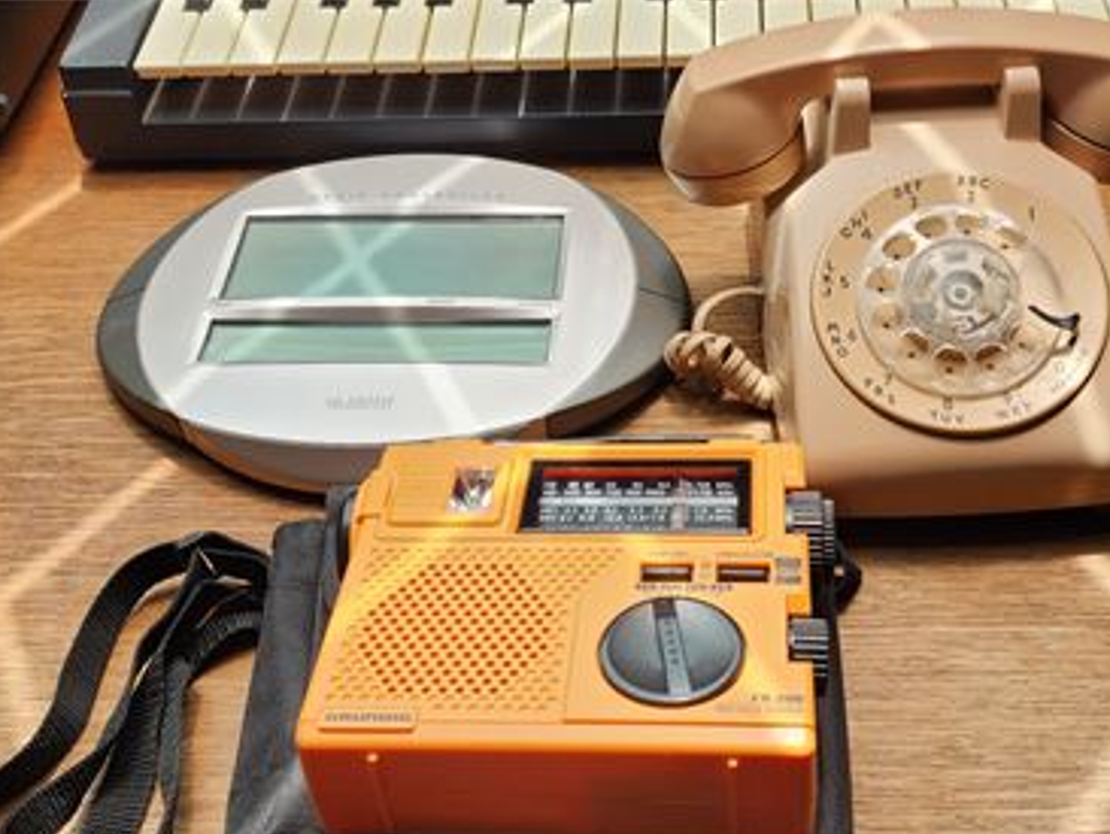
Q1. How far would I have to move to get from the black carrying case at (283,829) to the beige rotary phone at (941,253) in a straight line? [millimeters]
A1. approx. 353 millimeters

Q2. i need the depth for the orange portable radio
[millimeters]
A2. approx. 890 millimeters

